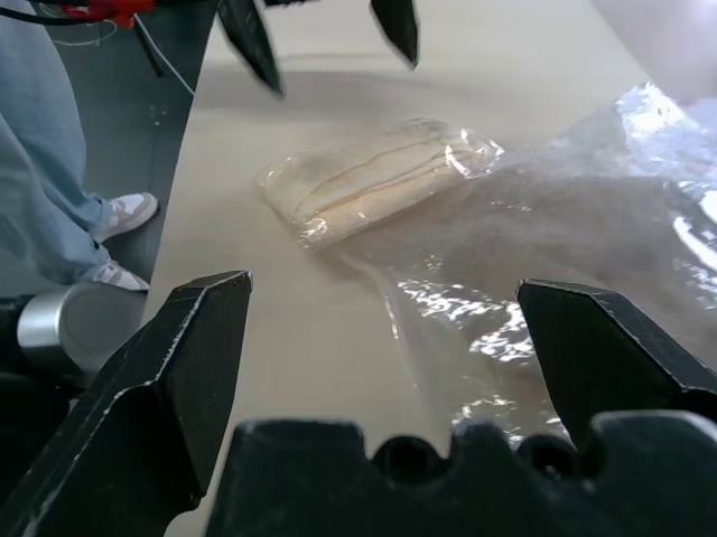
Query: How far away from the viewer does the surface at (413, 141) sit?
Result: roughly 0.275 m
Query: Can you measure the surface at (379, 149) to the surface at (577, 354)?
Result: roughly 0.220 m
Query: Is it the surface at (244, 305) or the surface at (315, 145) that's farther from the camera?
Result: the surface at (315, 145)
Query: Find the depth of the surface at (379, 149).
Result: roughly 0.277 m
Query: depth of the surface at (636, 232) relative to the surface at (577, 354), how much more
Result: roughly 0.153 m
